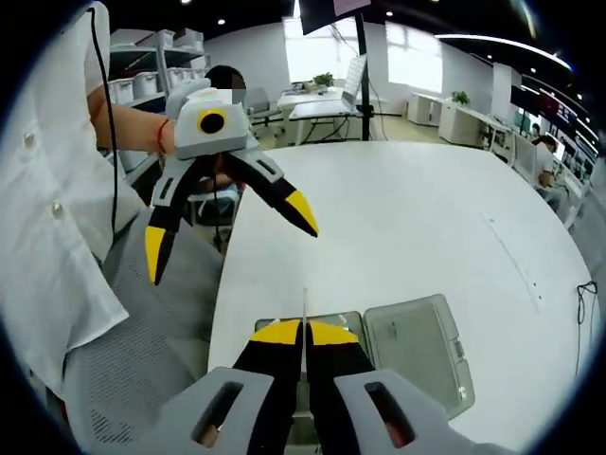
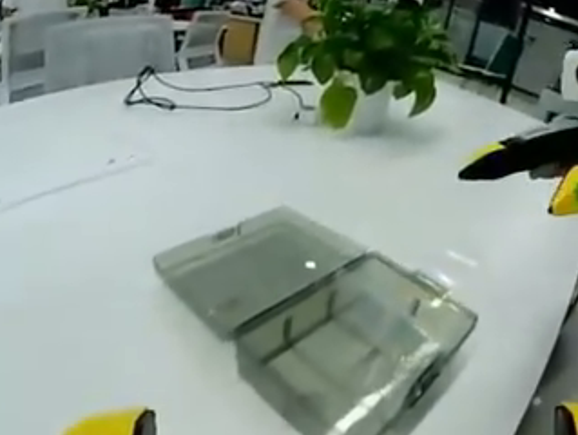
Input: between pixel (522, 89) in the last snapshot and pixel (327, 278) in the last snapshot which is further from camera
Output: Pixel (522, 89) in the last snapshot is farther.
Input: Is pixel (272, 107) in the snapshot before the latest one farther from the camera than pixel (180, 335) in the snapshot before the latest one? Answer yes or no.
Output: Yes.
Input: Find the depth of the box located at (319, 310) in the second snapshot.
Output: Somewhere near 0.31 meters.
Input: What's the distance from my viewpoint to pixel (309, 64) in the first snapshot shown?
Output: It's 3.15 meters away.
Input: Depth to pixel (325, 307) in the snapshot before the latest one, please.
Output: It's roughly 0.25 meters from the lens.
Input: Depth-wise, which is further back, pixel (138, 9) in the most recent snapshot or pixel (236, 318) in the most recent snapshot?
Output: That's pixel (138, 9) in the most recent snapshot.
